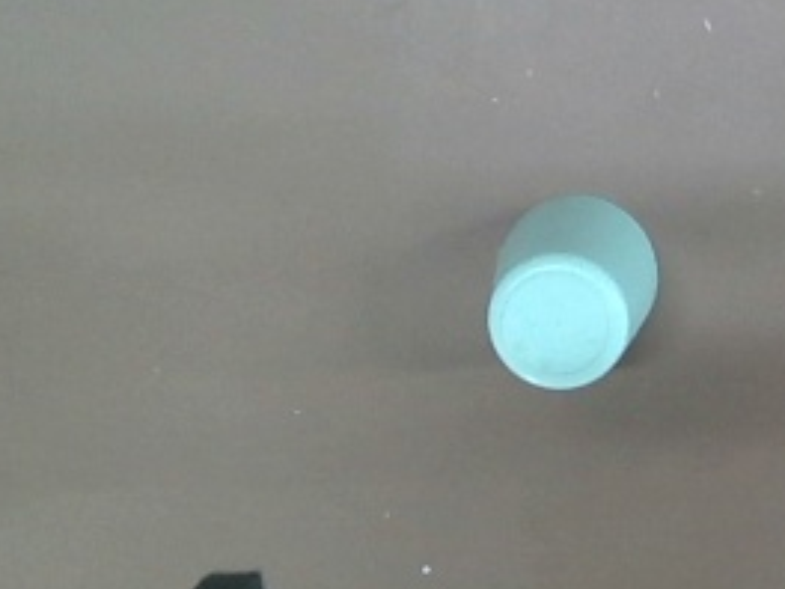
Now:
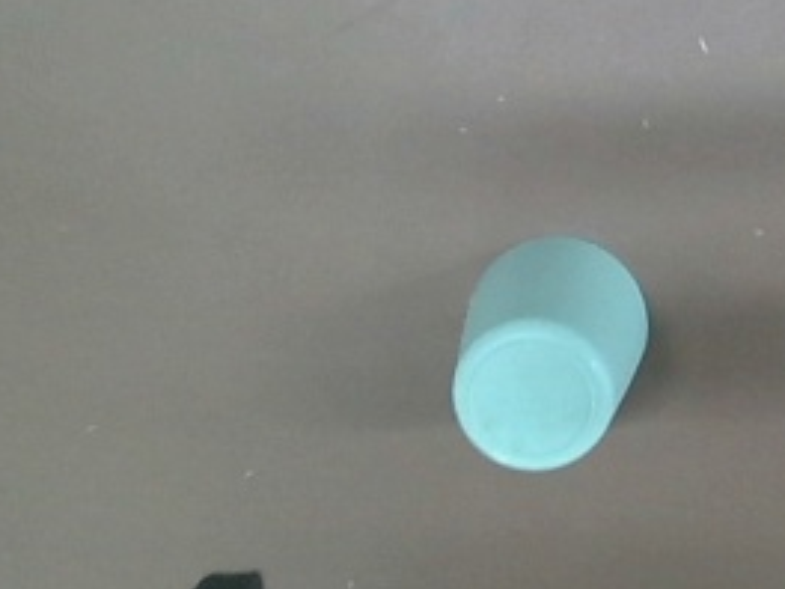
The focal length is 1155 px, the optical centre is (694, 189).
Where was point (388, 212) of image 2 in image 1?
[427, 173]
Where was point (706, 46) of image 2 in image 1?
[710, 25]
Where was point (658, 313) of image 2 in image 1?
[666, 274]
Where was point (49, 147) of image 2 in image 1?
[128, 114]
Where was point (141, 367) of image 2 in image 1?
[203, 313]
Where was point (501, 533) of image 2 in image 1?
[524, 467]
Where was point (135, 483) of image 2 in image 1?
[195, 420]
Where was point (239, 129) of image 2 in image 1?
[297, 98]
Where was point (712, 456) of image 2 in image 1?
[714, 396]
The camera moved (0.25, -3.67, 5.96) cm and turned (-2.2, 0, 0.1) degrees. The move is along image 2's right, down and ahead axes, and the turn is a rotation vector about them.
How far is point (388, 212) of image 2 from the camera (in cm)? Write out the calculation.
Match in image 1: (427, 173)
Lens distortion: small
Corrected for the turn = (427, 173) rotated by (2.2, 0, -0.1) degrees = (427, 129)
Disparity in y = 129 - 212 = -83 px
Pixels from centre = 129 - 189 = -60 px
Depth = (focal length * move down - pixels from centre * move ahead) / disparity = (1155 * (-3.67) - (-60) * 5.96) / (-83) = (-4238.85 - (-357.6)) / (-83) = -3881.25 / (-83) = 46.8 cm
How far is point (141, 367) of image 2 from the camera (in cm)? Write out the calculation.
Match in image 1: (203, 313)
Lens distortion: small
Corrected for the turn = (203, 313) rotated by (2.2, 0, -0.1) degrees = (205, 269)
Disparity in y = 269 - 367 = -98 px
Pixels from centre = 269 - 189 = 80 px
Depth = (focal length * move down - pixels from centre * move ahead) / disparity = (1155 * (-3.67) - 80 * 5.96) / (-98) = (-4238.85 - 476.8) / (-98) = -4715.65 / (-98) = 48.1 cm
